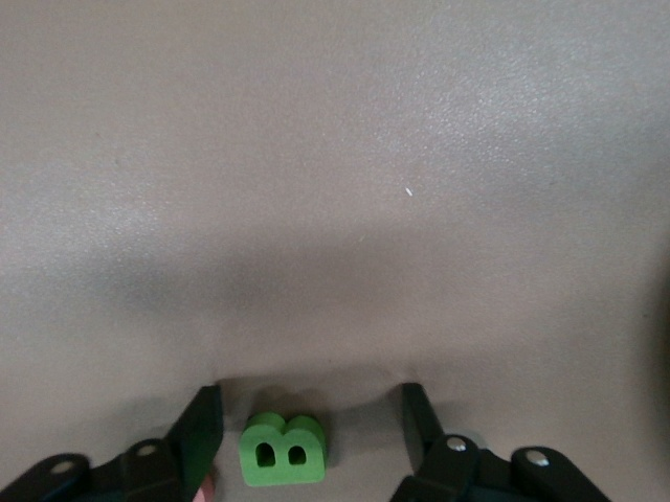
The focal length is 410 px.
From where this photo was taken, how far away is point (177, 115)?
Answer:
approx. 5.6 inches
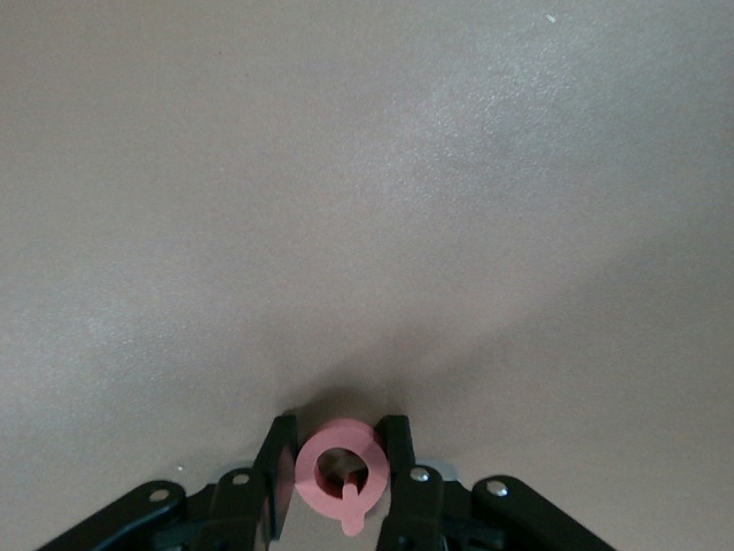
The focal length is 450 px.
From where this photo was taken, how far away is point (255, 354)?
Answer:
approx. 6.2 inches
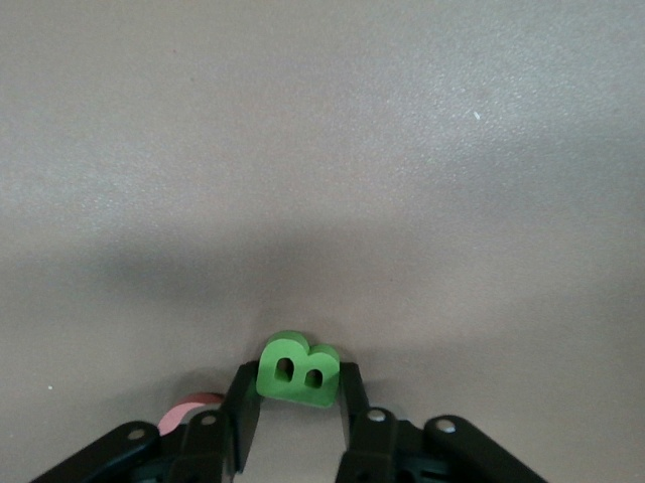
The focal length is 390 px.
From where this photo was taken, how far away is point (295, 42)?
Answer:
approx. 5.5 inches
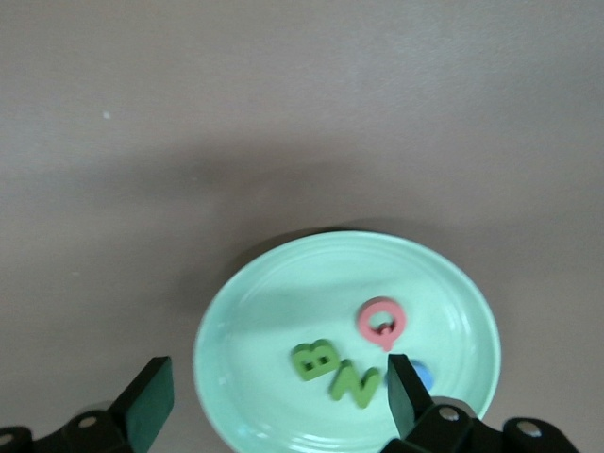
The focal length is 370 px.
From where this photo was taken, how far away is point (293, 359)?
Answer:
approx. 10.0 inches
